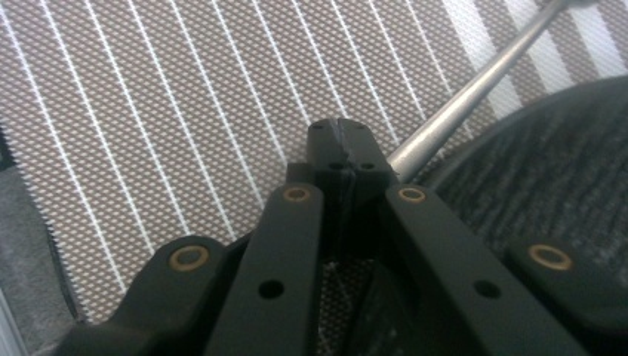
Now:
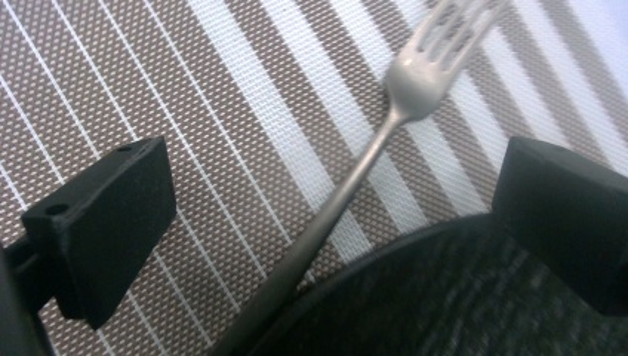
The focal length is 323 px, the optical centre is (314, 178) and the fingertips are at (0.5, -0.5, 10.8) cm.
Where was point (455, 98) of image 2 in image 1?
out of view
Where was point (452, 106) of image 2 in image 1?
out of view
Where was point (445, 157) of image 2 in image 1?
[605, 46]
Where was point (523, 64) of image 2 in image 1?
out of view
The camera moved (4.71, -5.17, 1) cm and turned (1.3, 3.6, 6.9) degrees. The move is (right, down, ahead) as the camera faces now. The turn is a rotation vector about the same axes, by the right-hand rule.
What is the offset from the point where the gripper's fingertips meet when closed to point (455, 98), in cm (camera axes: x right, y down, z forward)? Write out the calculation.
Same point in image 1: out of view, so can't triangulate
Estimated depth ~ 12.1 cm
Right of the camera = (x - centre x) * depth / focal length = (455 - 314) * 12.1 / 323 = 5.3 cm
Down from the camera = (y - centre y) * depth / focal length = (98 - 178) * 12.1 / 323 = -3.0 cm
From the fingertips = (right, down, depth) - fingertips = (5.3, -3.0, 12.1) - (0.5, -0.5, 10.8) = (4.8, -2.5, 1.3) cm
Would closing now pinch that exact spot? no
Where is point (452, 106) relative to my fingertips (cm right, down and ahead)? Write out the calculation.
Same point in image 1: out of view, so can't triangulate
Estimated depth ~ 12.1 cm
Right of the camera = (x - centre x) * depth / focal length = (452 - 314) * 12.1 / 323 = 5.2 cm
Down from the camera = (y - centre y) * depth / focal length = (106 - 178) * 12.1 / 323 = -2.7 cm
From the fingertips = (right, down, depth) - fingertips = (5.2, -2.7, 12.1) - (0.5, -0.5, 10.8) = (4.7, -2.2, 1.3) cm
Would closing now pinch that exact spot? no
